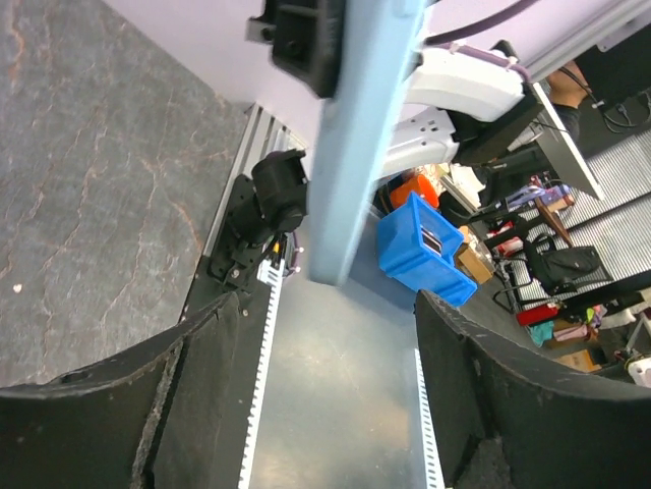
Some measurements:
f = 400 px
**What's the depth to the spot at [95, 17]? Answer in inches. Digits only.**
22

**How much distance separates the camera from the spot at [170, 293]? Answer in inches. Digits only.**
18

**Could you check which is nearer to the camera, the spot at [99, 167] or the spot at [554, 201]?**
spot at [99, 167]

